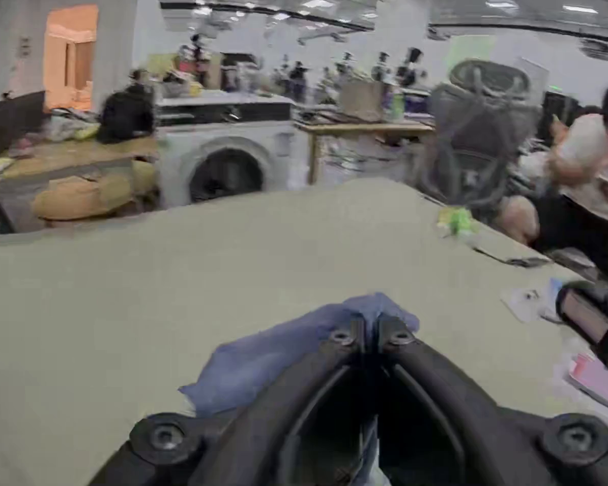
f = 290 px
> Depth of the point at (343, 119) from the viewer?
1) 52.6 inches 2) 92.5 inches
1) 52.6 inches
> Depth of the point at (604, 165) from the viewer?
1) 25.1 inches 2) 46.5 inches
1) 25.1 inches
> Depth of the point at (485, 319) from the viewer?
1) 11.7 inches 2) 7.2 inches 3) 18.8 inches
3) 18.8 inches
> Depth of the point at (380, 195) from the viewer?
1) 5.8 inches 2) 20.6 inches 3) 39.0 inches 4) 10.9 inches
3) 39.0 inches
